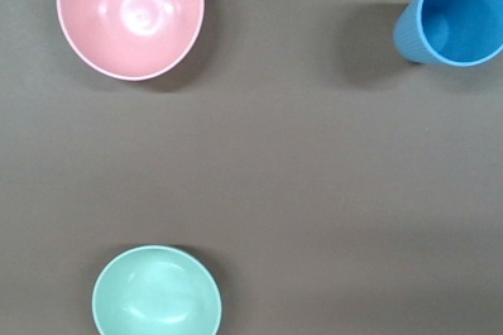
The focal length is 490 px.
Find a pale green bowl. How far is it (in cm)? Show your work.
Location: (157, 306)
Endpoints: (92, 306), (220, 306)
Size in pixels = 220 − 92 = 128 px
Physical size ≈ 13.7 cm
Distance from the camera = focal length × physical size / size in pixels = 490 × 13.7 / 128 = 52.4 cm
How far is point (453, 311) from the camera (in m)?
0.554
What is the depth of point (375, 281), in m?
0.549
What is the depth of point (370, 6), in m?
0.487
